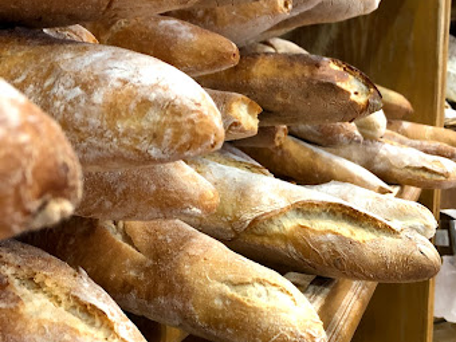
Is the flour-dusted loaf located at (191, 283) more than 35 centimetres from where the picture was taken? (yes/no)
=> yes
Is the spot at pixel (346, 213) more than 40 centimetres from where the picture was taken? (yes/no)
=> yes
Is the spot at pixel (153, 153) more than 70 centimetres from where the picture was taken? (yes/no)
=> no
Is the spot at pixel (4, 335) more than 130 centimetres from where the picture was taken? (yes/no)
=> no
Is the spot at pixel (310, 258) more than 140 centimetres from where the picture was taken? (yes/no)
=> no
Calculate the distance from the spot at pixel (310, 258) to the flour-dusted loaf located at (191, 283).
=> It's about 0.192 metres.
